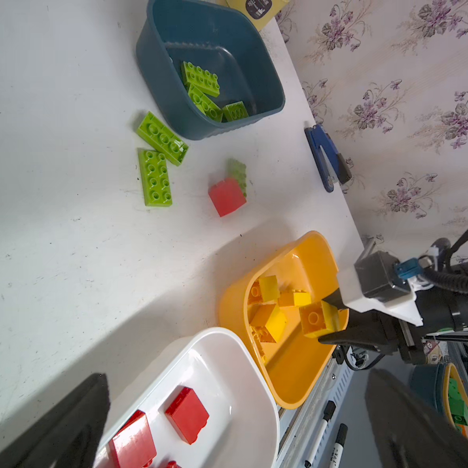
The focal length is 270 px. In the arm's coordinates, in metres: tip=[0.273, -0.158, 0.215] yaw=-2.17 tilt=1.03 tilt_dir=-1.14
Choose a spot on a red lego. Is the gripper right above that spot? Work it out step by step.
Red lego: pixel (186, 412)
Spot straight below the gripper: (87, 360)
Offset right in the picture ≈ 0.098 m
Offset up in the picture ≈ -0.052 m
Picture right, in the arm's axes = (cos(yaw), sin(yaw)) = (cos(-2.17), sin(-2.17)) = (-0.564, -0.826)
Picture up, in the arm's axes = (-sin(yaw), cos(yaw)) = (0.826, -0.564)
Move = offset right × picture right + offset up × picture up = 0.098 × (-0.564, -0.826) + (-0.052) × (0.826, -0.564) = (-0.098, -0.052) m
New position = tip + move = (0.273, -0.158) + (-0.098, -0.052) = (0.175, -0.210) m
Length of the move = √((-0.098)² + (-0.052)²) = 0.111 m
Lined up (within 0.02 m)? 0.111 ≥ 0.02, so no
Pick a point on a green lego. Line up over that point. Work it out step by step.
Green lego: pixel (154, 132)
Spot straight below the gripper: (87, 360)
Offset right in the picture ≈ 0.031 m
Offset up in the picture ≈ 0.244 m
Picture right, in the arm's axes = (cos(yaw), sin(yaw)) = (cos(-2.17), sin(-2.17)) = (-0.564, -0.826)
Picture up, in the arm's axes = (-sin(yaw), cos(yaw)) = (0.826, -0.564)
Move = offset right × picture right + offset up × picture up = 0.031 × (-0.564, -0.826) + 0.244 × (0.826, -0.564) = (0.184, -0.163) m
New position = tip + move = (0.273, -0.158) + (0.184, -0.163) = (0.457, -0.321) m
Length of the move = √(0.184² + (-0.163)²) = 0.246 m
Already lined up (within 0.02 m)? 0.246 ≥ 0.02, so no
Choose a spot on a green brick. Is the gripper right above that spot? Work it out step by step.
Green brick: pixel (196, 76)
Spot straight below the gripper: (87, 360)
Offset right in the picture ≈ 0.082 m
Offset up in the picture ≈ 0.365 m
Picture right, in the arm's axes = (cos(yaw), sin(yaw)) = (cos(-2.17), sin(-2.17)) = (-0.564, -0.826)
Picture up, in the arm's axes = (-sin(yaw), cos(yaw)) = (0.826, -0.564)
Move = offset right × picture right + offset up × picture up = 0.082 × (-0.564, -0.826) + 0.365 × (0.826, -0.564) = (0.255, -0.274) m
New position = tip + move = (0.273, -0.158) + (0.255, -0.274) = (0.528, -0.432) m
Length of the move = √(0.255² + (-0.274)²) = 0.374 m
Lined up (within 0.02 m)? 0.374 ≥ 0.02, so no
